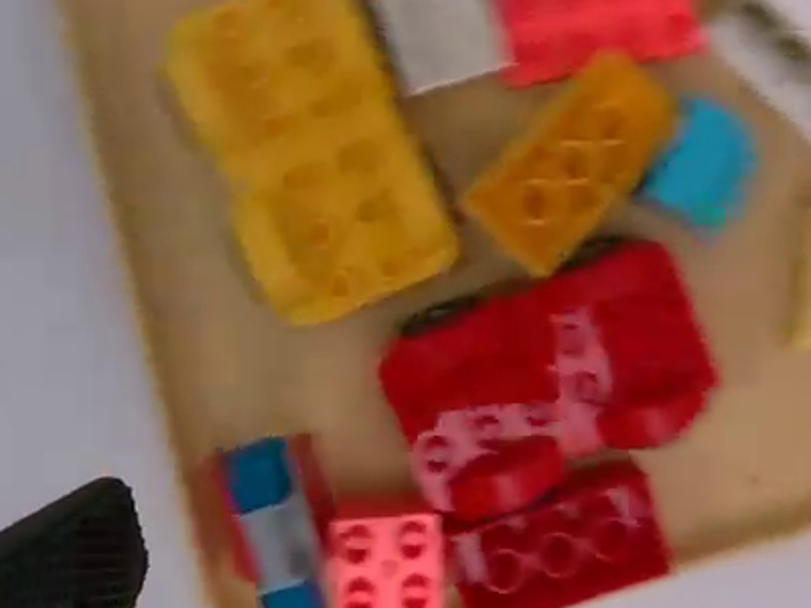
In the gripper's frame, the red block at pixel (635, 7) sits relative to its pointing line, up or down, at 2.8 cm up.
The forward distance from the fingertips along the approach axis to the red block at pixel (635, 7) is 17.8 cm.
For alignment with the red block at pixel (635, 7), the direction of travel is right.
